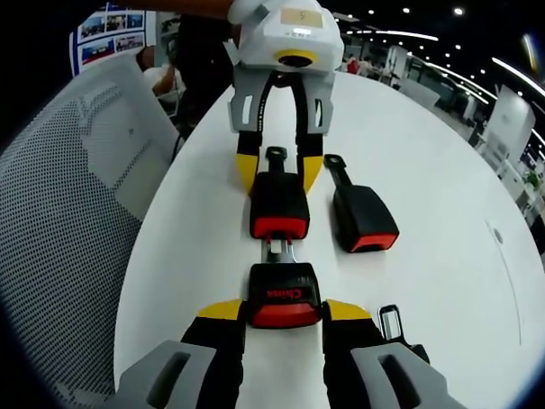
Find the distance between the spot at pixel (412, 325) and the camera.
approximately 11.5 cm

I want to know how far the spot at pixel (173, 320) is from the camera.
approximately 11.8 cm

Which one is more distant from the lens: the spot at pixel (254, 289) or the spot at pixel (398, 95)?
the spot at pixel (398, 95)

